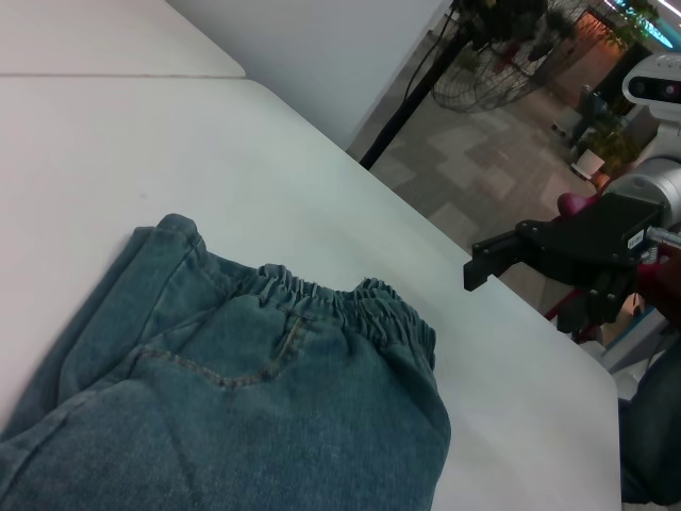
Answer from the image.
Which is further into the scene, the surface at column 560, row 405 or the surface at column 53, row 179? the surface at column 560, row 405
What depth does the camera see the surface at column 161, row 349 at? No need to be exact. 33 centimeters
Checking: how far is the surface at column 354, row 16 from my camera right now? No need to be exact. 87 centimeters
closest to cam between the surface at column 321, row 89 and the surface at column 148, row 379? the surface at column 148, row 379
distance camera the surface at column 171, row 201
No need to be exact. 52 centimeters
